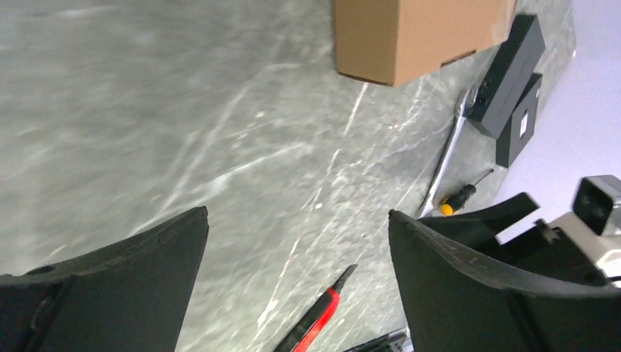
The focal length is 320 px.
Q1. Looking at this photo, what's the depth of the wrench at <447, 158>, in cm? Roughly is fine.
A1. 47 cm.

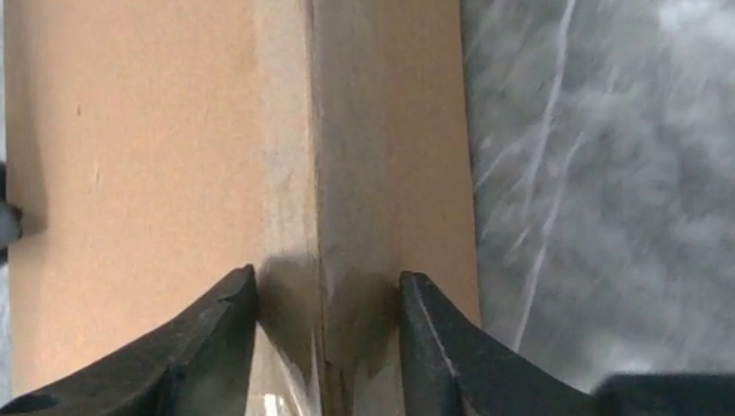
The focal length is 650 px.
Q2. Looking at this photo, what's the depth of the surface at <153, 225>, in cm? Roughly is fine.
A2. 19 cm.

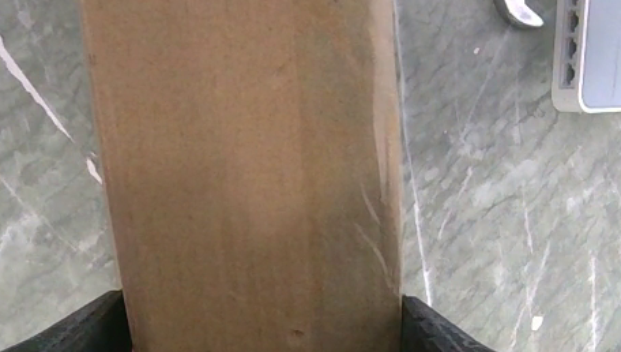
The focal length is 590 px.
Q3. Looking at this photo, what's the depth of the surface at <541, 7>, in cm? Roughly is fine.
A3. 36 cm.

